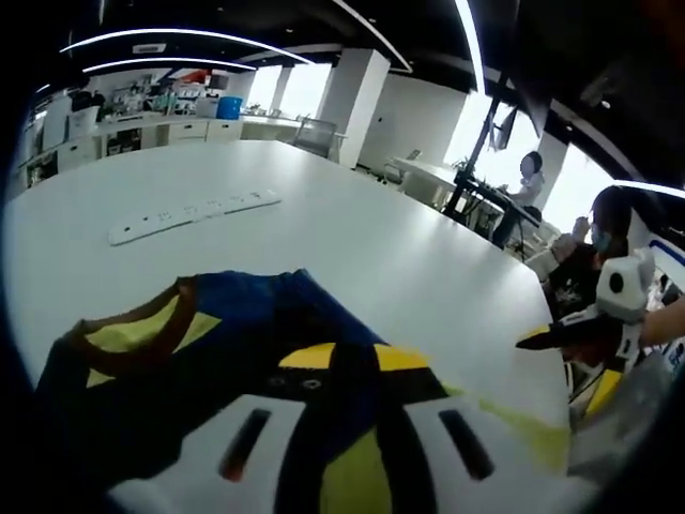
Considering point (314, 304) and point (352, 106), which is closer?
point (314, 304)

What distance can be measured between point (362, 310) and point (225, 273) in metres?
0.140

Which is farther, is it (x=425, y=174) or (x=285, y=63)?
(x=285, y=63)

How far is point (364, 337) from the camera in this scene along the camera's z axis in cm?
17.9

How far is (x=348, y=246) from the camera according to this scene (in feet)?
1.052

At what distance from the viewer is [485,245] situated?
553 mm

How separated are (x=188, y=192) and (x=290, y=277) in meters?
0.275

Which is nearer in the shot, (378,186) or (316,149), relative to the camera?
(378,186)

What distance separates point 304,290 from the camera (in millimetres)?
211

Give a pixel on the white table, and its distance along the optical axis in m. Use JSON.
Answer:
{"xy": [354, 214], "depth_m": 0.430}

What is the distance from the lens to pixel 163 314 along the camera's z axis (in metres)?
0.128

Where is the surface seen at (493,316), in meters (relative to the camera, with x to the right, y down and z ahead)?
(0.210, 0.097, 0.276)

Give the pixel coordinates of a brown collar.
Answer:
(139, 332)

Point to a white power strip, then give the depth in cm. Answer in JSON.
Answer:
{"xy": [193, 214], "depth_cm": 26.3}

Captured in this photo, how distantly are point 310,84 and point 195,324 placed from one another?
6181mm

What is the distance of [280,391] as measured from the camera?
7.0 centimetres

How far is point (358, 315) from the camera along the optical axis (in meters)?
0.215

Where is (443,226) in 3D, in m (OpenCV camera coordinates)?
(0.241, -0.065, 0.559)

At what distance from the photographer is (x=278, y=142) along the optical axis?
0.941m

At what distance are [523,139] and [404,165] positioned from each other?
10.876ft

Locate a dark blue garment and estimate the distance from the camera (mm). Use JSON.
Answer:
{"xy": [246, 332], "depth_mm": 154}
